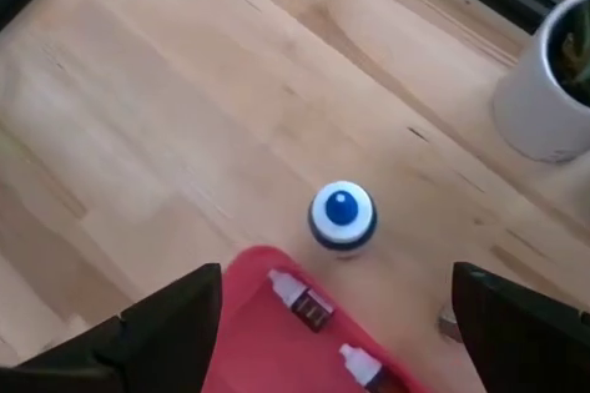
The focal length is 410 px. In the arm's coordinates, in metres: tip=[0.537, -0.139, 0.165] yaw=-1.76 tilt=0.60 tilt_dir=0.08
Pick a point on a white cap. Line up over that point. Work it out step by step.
White cap: pixel (364, 366)
Spot straight below the gripper: (366, 290)
Offset right in the picture ≈ -0.002 m
Offset up in the picture ≈ -0.045 m
Picture right, in the arm's axes = (cos(yaw), sin(yaw)) = (cos(-1.76), sin(-1.76)) = (-0.188, -0.982)
Picture up, in the arm's axes = (-sin(yaw), cos(yaw)) = (0.982, -0.188)
Move = offset right × picture right + offset up × picture up = -0.002 × (-0.188, -0.982) + (-0.045) × (0.982, -0.188) = (-0.044, 0.010) m
Target = tip + move = (0.537, -0.139) + (-0.044, 0.010) = (0.493, -0.129) m
Distance to move = √((-0.044)² + 0.010²) = 0.045 m
Lined up already (within 0.02 m)? 0.045 ≥ 0.02, so no
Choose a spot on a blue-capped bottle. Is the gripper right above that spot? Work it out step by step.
Blue-capped bottle: pixel (342, 212)
Spot straight below the gripper: (366, 290)
Offset right in the picture ≈ -0.006 m
Offset up in the picture ≈ 0.031 m
Picture right, in the arm's axes = (cos(yaw), sin(yaw)) = (cos(-1.76), sin(-1.76)) = (-0.188, -0.982)
Picture up, in the arm's axes = (-sin(yaw), cos(yaw)) = (0.982, -0.188)
Move = offset right × picture right + offset up × picture up = -0.006 × (-0.188, -0.982) + 0.031 × (0.982, -0.188) = (0.032, 0.000) m
Target = tip + move = (0.537, -0.139) + (0.032, 0.000) = (0.569, -0.139) m
Distance to move = √(0.032² + 0.000²) = 0.032 m
Lined up (within 0.02 m)? 0.032 ≥ 0.02, so no
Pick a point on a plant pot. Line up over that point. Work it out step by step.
Plant pot: pixel (550, 126)
Spot straight below the gripper: (366, 290)
Offset right in the picture ≈ 0.106 m
Offset up in the picture ≈ 0.089 m
Picture right, in the arm's axes = (cos(yaw), sin(yaw)) = (cos(-1.76), sin(-1.76)) = (-0.188, -0.982)
Picture up, in the arm's axes = (-sin(yaw), cos(yaw)) = (0.982, -0.188)
Move = offset right × picture right + offset up × picture up = 0.106 × (-0.188, -0.982) + 0.089 × (0.982, -0.188) = (0.067, -0.121) m
Target = tip + move = (0.537, -0.139) + (0.067, -0.121) = (0.604, -0.260) m
Distance to move = √(0.067² + (-0.121)²) = 0.138 m
Lined up already (within 0.02 m)? 0.138 ≥ 0.02, so no
